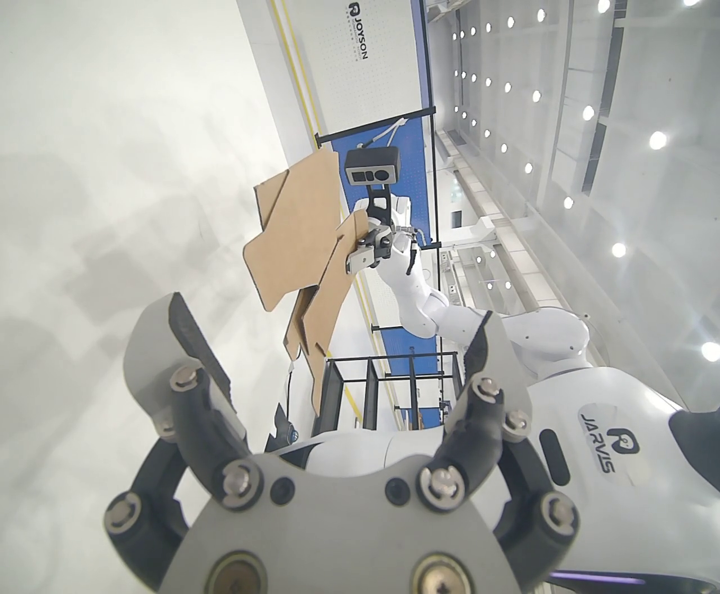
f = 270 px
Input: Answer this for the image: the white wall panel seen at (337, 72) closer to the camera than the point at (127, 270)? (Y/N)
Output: N
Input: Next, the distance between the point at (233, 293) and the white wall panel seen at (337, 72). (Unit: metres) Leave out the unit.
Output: 2.808
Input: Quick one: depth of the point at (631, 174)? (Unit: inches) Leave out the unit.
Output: 126.4
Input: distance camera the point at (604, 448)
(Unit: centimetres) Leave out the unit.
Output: 28.9
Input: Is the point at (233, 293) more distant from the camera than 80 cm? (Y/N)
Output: N
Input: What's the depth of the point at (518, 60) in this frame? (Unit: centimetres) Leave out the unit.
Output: 465.6
